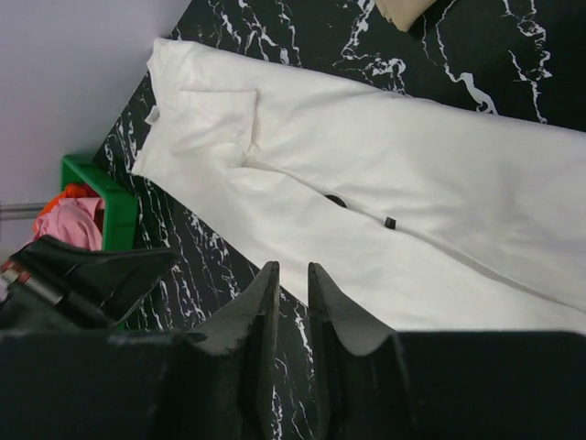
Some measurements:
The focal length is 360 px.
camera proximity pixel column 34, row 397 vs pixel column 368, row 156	Pixel column 34, row 397
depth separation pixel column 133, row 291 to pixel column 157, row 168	25.4 cm
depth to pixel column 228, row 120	45.6 cm
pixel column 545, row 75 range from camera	24.1 cm
